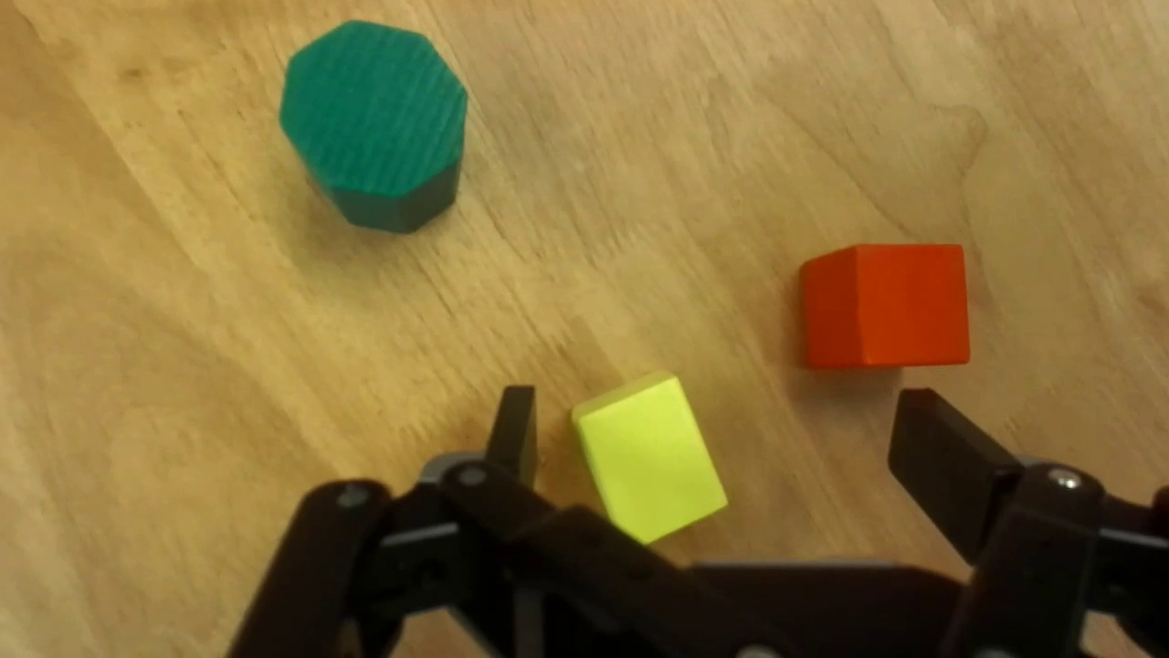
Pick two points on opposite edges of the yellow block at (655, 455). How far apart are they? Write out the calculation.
Real size ≈ 2.8 cm
Opposite edges: (593, 481), (702, 437)
Size in pixels = √((702 − 593)² + (481 − 437)²) = 118 px
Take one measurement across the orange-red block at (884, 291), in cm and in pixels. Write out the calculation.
Real size ≈ 3.2 cm
Opposite edges: (883, 244), (886, 367)
Size in pixels = √((886 − 883)² + (367 − 244)²) = 123 px
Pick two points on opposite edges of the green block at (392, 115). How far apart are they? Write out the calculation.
Real size ≈ 3.7 cm
Opposite edges: (310, 173), (453, 73)
Size in pixels = √((453 − 310)² + (173 − 73)²) = 174 px
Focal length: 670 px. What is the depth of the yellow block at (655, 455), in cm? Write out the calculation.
Distance = focal length × real size / size in pixels = 670 × 2.8 / 118 = 15.9 cm
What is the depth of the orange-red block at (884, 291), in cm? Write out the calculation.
Distance = focal length × real size / size in pixels = 670 × 3.2 / 123 = 17.4 cm
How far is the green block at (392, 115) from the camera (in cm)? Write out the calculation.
Distance = focal length × real size / size in pixels = 670 × 3.7 / 174 = 14.2 cm
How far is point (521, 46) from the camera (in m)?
0.188
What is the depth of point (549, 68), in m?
0.189
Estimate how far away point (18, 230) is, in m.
0.161
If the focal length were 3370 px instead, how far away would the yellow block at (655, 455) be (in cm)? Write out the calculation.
Distance = focal length × real size / size in pixels = 3370 × 2.8 / 118 = 80.0 cm
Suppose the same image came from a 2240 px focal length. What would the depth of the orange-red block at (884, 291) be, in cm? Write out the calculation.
Distance = focal length × real size / size in pixels = 2240 × 3.2 / 123 = 58.3 cm
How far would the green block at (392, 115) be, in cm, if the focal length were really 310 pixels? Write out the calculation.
Distance = focal length × real size / size in pixels = 310 × 3.7 / 174 = 6.6 cm
